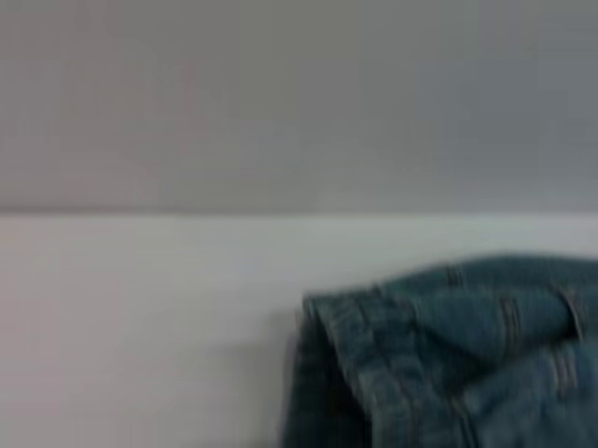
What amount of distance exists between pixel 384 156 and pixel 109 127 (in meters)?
0.173

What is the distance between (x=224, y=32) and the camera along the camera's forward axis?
0.985 feet

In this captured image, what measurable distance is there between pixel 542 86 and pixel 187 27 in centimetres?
21.4

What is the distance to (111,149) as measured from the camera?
0.349 m

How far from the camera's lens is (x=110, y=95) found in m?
0.320

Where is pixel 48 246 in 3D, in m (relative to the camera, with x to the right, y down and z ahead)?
(-0.151, 0.012, 0.355)

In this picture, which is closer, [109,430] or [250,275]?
[109,430]

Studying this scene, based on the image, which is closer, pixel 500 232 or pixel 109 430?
pixel 109 430

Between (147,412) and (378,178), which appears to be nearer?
(147,412)

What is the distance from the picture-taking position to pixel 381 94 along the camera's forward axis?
0.341m

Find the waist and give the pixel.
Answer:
(402, 365)

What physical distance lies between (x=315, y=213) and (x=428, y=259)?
0.084 meters

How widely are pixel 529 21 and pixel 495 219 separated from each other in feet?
0.509

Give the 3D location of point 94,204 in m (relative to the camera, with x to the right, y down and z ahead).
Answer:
(-0.131, -0.015, 0.378)

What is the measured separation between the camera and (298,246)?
14.76 inches

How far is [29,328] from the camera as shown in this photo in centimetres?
30.7

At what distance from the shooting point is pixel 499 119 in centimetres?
36.6

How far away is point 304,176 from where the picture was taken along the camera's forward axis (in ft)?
1.251
